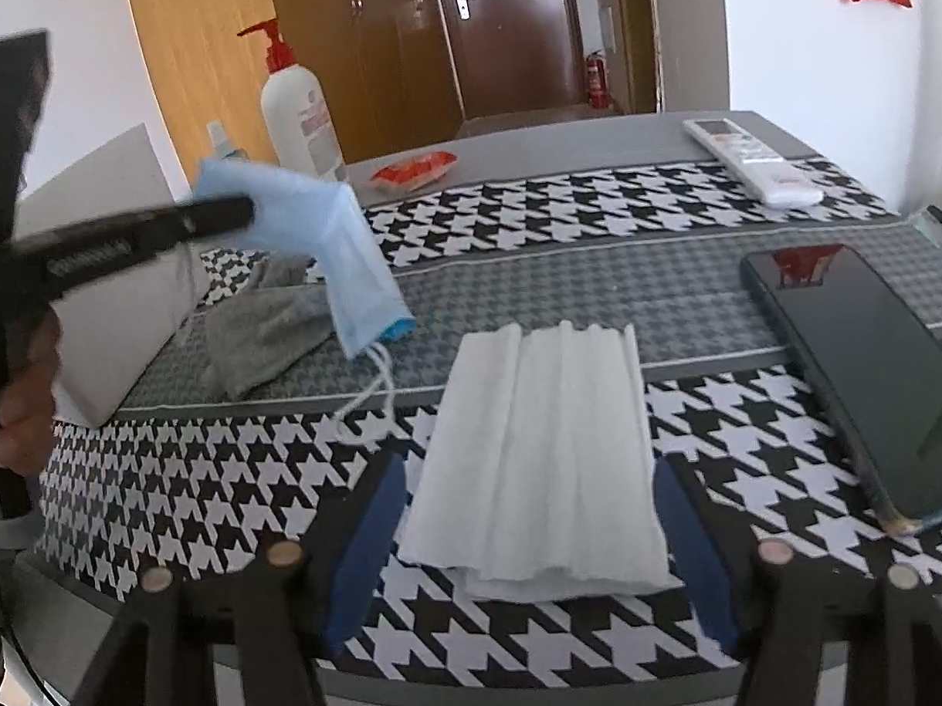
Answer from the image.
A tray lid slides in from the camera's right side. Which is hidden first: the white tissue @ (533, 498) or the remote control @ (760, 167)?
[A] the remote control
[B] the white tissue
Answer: [A] the remote control
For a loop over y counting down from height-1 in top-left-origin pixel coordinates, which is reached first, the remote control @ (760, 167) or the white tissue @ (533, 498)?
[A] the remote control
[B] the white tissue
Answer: [B] the white tissue
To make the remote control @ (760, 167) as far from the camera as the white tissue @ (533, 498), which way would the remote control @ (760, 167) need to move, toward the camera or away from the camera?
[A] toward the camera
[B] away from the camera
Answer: [A] toward the camera
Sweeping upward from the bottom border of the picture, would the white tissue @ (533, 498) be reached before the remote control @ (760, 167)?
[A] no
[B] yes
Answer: [B] yes
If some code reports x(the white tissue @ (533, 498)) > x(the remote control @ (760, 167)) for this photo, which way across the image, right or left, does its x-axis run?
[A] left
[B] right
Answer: [A] left
